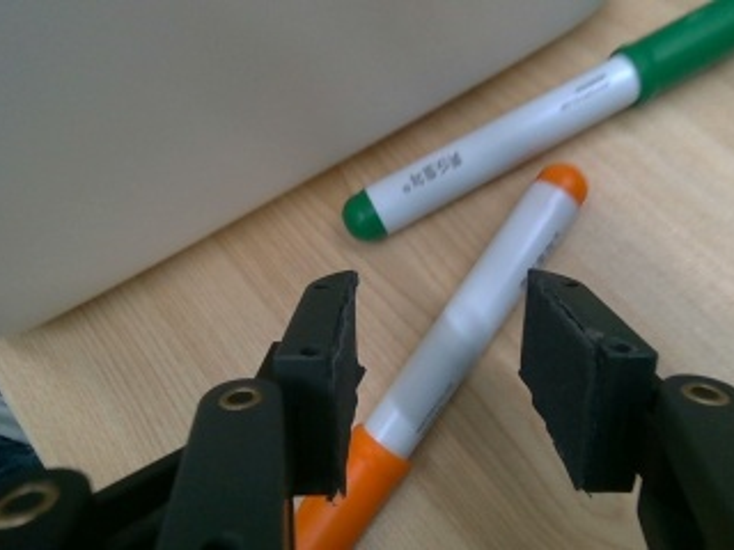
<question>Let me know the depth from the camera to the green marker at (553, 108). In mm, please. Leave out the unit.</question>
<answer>133</answer>
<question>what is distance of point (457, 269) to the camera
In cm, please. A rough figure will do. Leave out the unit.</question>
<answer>14</answer>
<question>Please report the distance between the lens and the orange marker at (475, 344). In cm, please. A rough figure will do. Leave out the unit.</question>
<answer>13</answer>
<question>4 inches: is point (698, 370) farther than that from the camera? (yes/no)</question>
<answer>yes</answer>
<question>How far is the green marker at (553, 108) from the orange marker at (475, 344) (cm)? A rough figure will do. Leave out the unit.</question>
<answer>7</answer>
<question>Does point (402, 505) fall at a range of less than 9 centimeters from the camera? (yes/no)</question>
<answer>no</answer>
